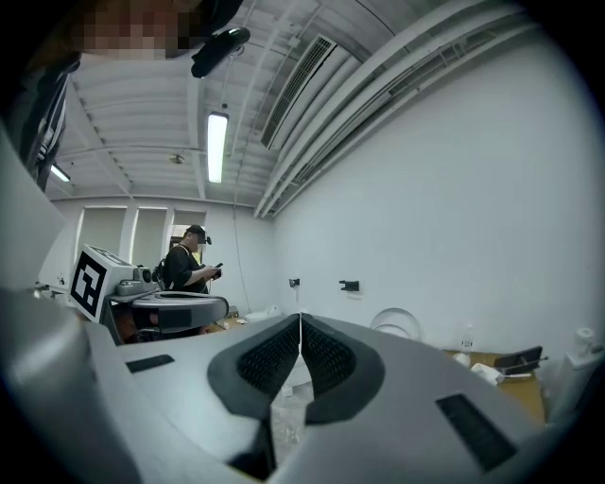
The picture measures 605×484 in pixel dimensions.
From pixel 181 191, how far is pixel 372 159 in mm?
3104

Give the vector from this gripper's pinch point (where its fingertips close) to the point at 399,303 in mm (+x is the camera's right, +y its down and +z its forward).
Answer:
(710, 380, 774)

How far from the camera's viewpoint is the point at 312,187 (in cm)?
194.5

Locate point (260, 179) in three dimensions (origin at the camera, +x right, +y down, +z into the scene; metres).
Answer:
(-0.741, -1.146, 2.317)

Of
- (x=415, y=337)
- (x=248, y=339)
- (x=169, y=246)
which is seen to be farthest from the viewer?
(x=169, y=246)

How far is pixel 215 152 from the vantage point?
1.297 meters

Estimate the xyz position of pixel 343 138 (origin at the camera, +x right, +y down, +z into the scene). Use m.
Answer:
(0.446, -1.160, 1.320)

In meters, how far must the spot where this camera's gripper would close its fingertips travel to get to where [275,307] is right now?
2.445

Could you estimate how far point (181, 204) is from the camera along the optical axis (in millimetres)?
2346

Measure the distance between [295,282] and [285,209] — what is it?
4.612 feet

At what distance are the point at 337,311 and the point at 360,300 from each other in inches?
13.20

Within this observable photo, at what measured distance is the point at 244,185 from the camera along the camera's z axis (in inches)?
96.43

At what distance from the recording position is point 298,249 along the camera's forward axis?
219.5 centimetres

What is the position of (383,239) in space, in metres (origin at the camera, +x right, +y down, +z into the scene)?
(0.638, -0.039, 1.044)

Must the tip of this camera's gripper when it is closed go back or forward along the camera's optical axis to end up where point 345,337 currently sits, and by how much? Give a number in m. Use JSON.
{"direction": "back", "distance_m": 0.031}

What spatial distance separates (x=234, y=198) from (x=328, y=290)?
2396 mm

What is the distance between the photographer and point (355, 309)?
1213mm

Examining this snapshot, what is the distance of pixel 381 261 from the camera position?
3.428 feet

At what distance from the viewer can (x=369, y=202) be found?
1169 millimetres

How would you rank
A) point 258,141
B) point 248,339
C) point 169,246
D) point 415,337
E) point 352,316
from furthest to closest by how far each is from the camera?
1. point 169,246
2. point 258,141
3. point 352,316
4. point 415,337
5. point 248,339

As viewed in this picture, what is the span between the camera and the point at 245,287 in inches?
104.31

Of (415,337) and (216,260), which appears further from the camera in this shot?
(216,260)

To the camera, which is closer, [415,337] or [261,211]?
[415,337]

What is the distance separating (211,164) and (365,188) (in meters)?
1.784

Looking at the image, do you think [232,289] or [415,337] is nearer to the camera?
[415,337]

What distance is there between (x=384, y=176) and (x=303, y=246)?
4.473 ft

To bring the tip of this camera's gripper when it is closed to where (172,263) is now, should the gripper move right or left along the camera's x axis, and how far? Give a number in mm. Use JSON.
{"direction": "left", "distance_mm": 932}
